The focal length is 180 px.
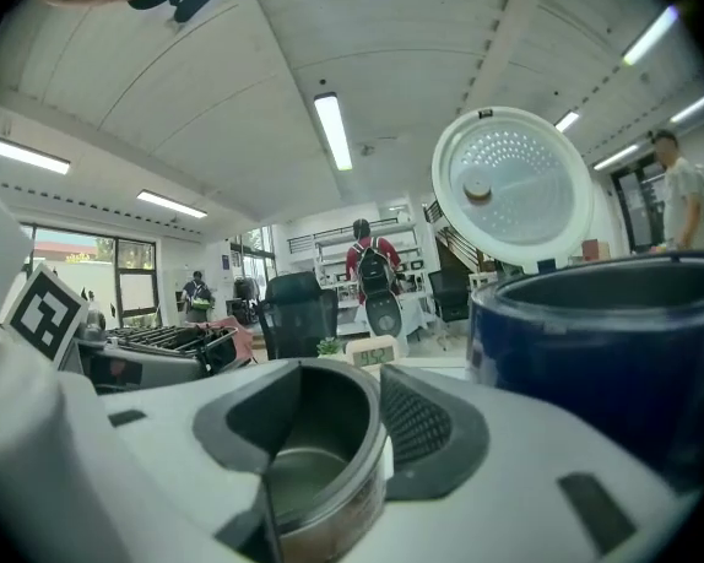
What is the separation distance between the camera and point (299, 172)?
253.5 centimetres

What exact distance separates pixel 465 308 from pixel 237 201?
4053mm

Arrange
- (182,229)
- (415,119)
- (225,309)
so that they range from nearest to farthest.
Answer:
(415,119)
(182,229)
(225,309)

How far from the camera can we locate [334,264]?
3.307m

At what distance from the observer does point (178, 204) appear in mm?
1839

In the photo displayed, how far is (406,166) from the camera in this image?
9.490 feet

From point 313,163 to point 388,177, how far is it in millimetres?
1497

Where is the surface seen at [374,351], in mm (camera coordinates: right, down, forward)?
(59, 180, 461)

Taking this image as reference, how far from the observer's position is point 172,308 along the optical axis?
271.8 cm

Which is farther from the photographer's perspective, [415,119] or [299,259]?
[299,259]

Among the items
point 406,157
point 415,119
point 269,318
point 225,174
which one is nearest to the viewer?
point 269,318

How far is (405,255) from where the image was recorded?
3.377 meters

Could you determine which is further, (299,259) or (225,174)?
(299,259)

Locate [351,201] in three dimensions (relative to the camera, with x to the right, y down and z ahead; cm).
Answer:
(-0.4, -161.2, 354.8)

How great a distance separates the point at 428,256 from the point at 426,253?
84 millimetres

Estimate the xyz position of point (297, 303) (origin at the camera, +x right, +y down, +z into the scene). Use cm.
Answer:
(-33.3, 13.7, 109.9)

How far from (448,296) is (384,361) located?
2.200 m

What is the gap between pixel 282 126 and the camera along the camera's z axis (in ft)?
5.233

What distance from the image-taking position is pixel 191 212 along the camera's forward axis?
7.176 feet

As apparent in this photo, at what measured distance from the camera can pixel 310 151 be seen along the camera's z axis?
212.4 cm

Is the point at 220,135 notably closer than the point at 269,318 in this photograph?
No

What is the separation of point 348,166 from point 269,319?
6.903 feet

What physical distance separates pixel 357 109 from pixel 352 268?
1.777 metres
